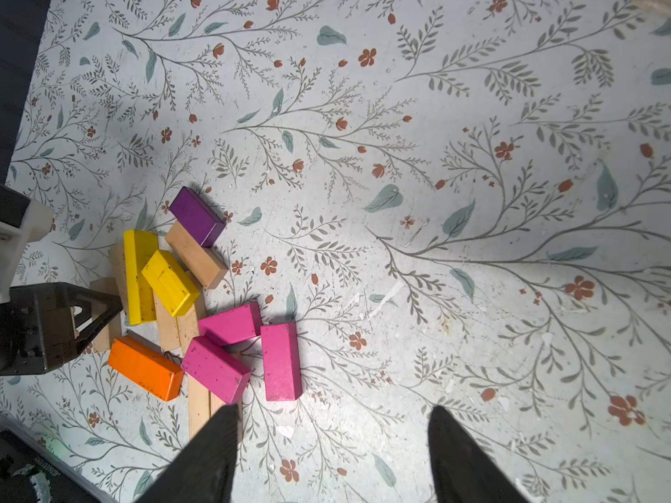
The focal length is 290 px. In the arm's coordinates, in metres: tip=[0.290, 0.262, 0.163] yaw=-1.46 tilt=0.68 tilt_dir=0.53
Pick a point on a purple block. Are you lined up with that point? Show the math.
Purple block: pixel (204, 225)
Where the gripper would land if lowered straight down: (394, 352)
Offset right in the image ≈ -0.181 m
Offset up in the image ≈ 0.106 m
Image right, in the arm's axes = (cos(yaw), sin(yaw)) = (cos(-1.46), sin(-1.46)) = (0.111, -0.994)
Image up, in the arm's axes = (-sin(yaw), cos(yaw)) = (0.994, 0.111)
Move = offset right × image right + offset up × image up = -0.181 × (0.111, -0.994) + 0.106 × (0.994, 0.111) = (0.085, 0.192) m
New position = tip + move = (0.290, 0.262) + (0.085, 0.192) = (0.375, 0.454) m
Distance to move = √(0.085² + 0.192²) = 0.210 m
Lined up (within 0.02 m)? 0.210 ≥ 0.02, so no
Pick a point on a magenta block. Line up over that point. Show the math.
Magenta block: pixel (209, 365)
Where the gripper would land if lowered straight down: (394, 352)
Offset right in the image ≈ -0.157 m
Offset up in the image ≈ -0.015 m
Image right, in the arm's axes = (cos(yaw), sin(yaw)) = (cos(-1.46), sin(-1.46)) = (0.111, -0.994)
Image up, in the arm's axes = (-sin(yaw), cos(yaw)) = (0.994, 0.111)
Move = offset right × image right + offset up × image up = -0.157 × (0.111, -0.994) + (-0.015) × (0.994, 0.111) = (-0.032, 0.154) m
New position = tip + move = (0.290, 0.262) + (-0.032, 0.154) = (0.258, 0.416) m
Distance to move = √((-0.032)² + 0.154²) = 0.157 m
Lined up before moving (within 0.02 m)? 0.157 ≥ 0.02, so no
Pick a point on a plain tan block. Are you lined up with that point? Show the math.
Plain tan block: pixel (206, 265)
Where the gripper would land if lowered straight down: (394, 352)
Offset right in the image ≈ -0.177 m
Offset up in the image ≈ 0.069 m
Image right, in the arm's axes = (cos(yaw), sin(yaw)) = (cos(-1.46), sin(-1.46)) = (0.111, -0.994)
Image up, in the arm's axes = (-sin(yaw), cos(yaw)) = (0.994, 0.111)
Move = offset right × image right + offset up × image up = -0.177 × (0.111, -0.994) + 0.069 × (0.994, 0.111) = (0.049, 0.184) m
New position = tip + move = (0.290, 0.262) + (0.049, 0.184) = (0.339, 0.446) m
Distance to move = √(0.049² + 0.184²) = 0.190 m
Lined up (within 0.02 m)? 0.190 ≥ 0.02, so no
